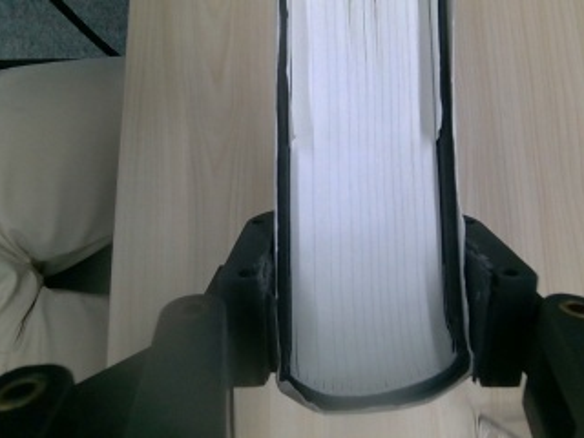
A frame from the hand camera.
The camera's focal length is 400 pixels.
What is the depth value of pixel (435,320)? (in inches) about 3.2 in
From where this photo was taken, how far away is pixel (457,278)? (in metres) about 0.083 m
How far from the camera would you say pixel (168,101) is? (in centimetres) about 31.0 cm
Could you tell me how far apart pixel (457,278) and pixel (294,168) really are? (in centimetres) about 4.2 cm
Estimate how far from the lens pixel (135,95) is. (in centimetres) about 31.1 cm
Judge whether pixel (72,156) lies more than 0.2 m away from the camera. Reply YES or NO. YES
